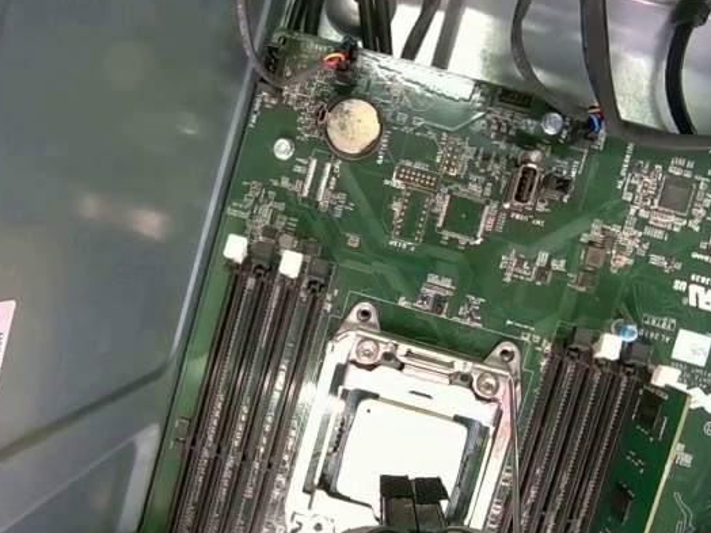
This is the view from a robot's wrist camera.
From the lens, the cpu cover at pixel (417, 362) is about 19.8 cm away.
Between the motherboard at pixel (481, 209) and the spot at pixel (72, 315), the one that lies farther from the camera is the motherboard at pixel (481, 209).
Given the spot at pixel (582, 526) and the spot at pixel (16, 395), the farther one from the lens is the spot at pixel (582, 526).
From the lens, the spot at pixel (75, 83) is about 10.8 cm away.
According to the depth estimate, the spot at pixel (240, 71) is 19.5 cm from the camera.
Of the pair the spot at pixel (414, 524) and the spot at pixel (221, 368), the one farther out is the spot at pixel (221, 368).
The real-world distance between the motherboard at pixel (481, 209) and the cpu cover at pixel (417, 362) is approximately 6.2 cm.
